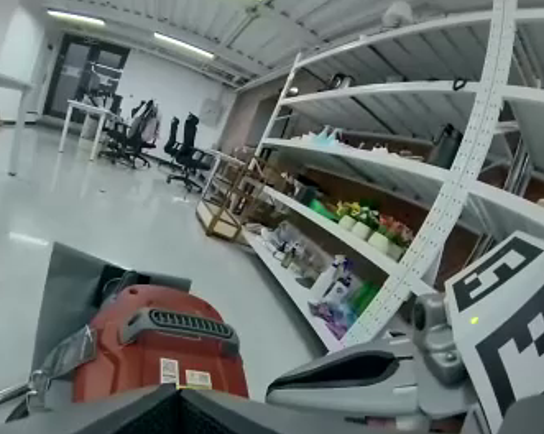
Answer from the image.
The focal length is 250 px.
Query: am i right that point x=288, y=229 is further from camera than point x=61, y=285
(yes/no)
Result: yes
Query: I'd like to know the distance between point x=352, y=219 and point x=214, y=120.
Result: 5.4 metres
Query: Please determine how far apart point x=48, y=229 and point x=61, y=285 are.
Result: 1.0 metres
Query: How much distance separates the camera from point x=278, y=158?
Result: 3.4 metres
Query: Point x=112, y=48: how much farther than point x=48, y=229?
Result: 3.7 metres
